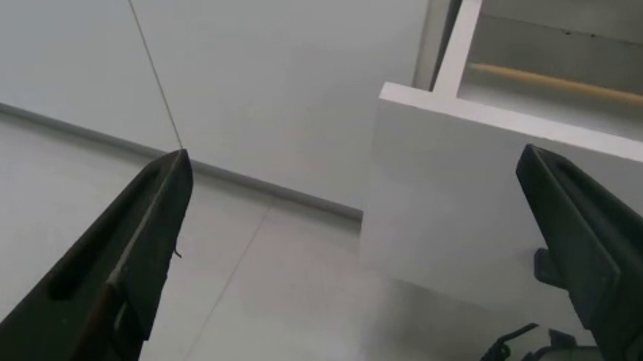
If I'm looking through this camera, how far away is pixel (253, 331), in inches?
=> 27.0 inches, roughly.
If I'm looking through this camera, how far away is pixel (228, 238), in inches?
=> 30.8 inches, roughly.
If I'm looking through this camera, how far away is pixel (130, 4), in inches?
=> 21.8 inches, roughly.
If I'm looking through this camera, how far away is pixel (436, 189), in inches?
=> 11.7 inches, roughly.
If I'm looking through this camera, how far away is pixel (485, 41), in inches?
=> 24.0 inches, roughly.
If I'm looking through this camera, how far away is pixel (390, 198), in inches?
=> 12.7 inches, roughly.
